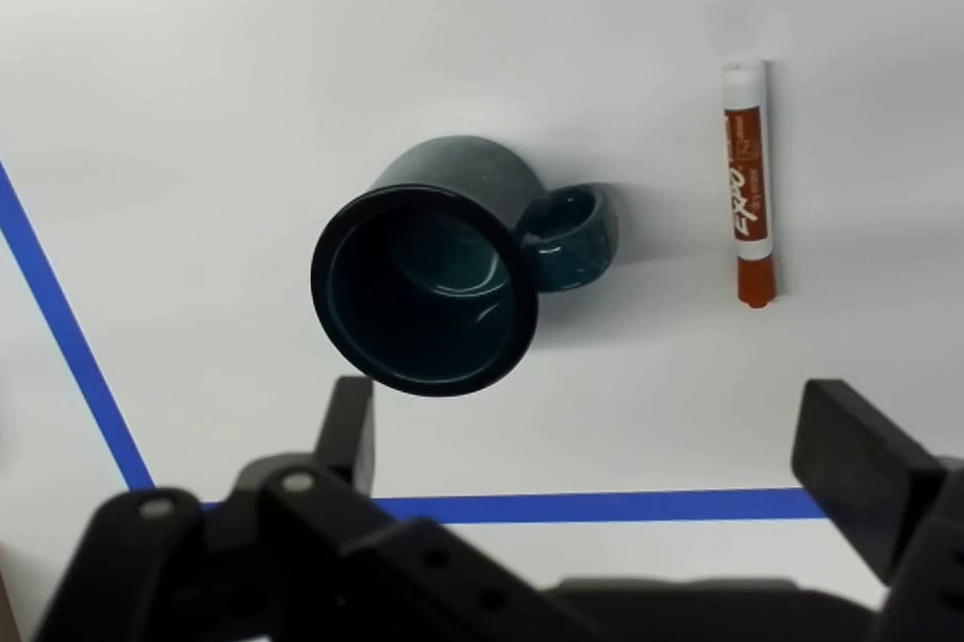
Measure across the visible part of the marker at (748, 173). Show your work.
True span ≈ 12.2 cm
Edge pixels: (743, 62), (756, 308)
Apparent span = √((756 - 743)² + (308 - 62)²) = 246 px
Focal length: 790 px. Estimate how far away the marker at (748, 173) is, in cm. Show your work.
Distance = focal length · true span / apparent span = 790 · 12.2 / 246 = 39.2 cm
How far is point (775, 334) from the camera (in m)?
0.417
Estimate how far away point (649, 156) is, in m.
0.386
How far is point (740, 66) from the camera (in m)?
0.357
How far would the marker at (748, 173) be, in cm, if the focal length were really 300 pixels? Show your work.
Distance = focal length · true span / apparent span = 300 · 12.2 / 246 = 14.9 cm
